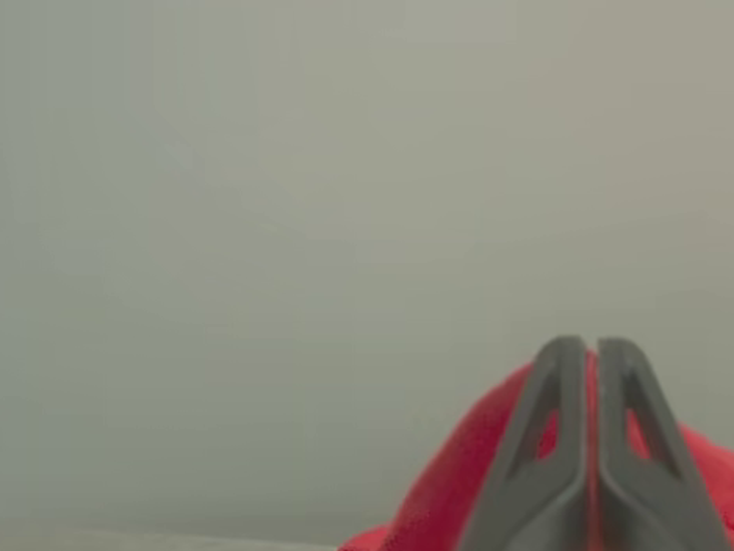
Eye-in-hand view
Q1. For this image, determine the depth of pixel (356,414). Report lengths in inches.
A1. 20.4

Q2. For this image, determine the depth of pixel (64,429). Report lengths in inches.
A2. 22.6

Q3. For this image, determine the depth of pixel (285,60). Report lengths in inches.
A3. 17.0

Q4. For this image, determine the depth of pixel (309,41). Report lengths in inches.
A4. 16.8

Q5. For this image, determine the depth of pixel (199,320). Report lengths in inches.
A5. 20.2

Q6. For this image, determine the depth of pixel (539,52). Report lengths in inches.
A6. 15.7

